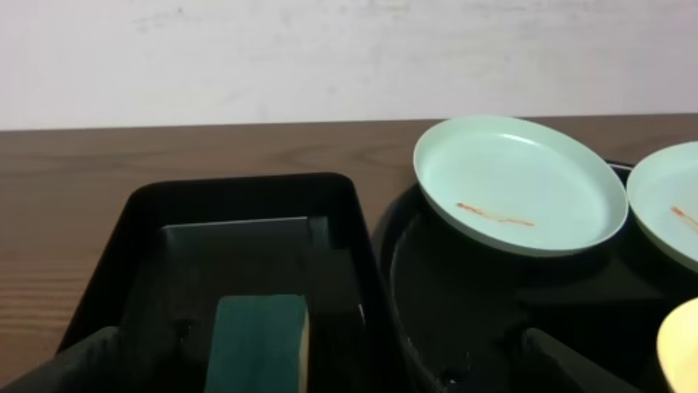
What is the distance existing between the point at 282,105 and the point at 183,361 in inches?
14.69

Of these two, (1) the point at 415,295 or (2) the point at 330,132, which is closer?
(1) the point at 415,295

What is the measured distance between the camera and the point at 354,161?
52.7cm

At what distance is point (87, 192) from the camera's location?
46.6 cm

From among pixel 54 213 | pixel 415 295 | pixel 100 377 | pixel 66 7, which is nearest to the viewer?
pixel 100 377

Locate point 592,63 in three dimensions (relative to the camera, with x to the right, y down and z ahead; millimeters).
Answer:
(313, -172, 618)

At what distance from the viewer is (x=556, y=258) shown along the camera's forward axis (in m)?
0.383

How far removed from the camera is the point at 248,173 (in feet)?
1.644

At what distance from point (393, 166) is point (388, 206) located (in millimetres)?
100

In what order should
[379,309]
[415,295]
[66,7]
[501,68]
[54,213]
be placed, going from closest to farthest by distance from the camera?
[379,309] → [415,295] → [54,213] → [66,7] → [501,68]

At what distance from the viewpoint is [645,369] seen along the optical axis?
297 millimetres

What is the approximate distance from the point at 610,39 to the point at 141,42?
57.7 cm

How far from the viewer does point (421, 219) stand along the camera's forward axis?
428 millimetres

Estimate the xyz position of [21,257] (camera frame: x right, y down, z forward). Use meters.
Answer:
(-0.275, 0.051, 0.379)

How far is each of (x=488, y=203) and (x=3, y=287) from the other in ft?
1.323

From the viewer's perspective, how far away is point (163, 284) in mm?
354

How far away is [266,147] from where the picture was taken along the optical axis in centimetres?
55.8

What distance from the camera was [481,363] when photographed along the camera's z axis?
0.299m

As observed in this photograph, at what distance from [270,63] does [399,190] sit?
23.0 cm

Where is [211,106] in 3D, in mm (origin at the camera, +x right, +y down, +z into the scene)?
(-175, -114, 586)

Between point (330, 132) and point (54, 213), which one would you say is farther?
point (330, 132)

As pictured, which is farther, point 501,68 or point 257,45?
point 501,68

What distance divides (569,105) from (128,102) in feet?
1.896
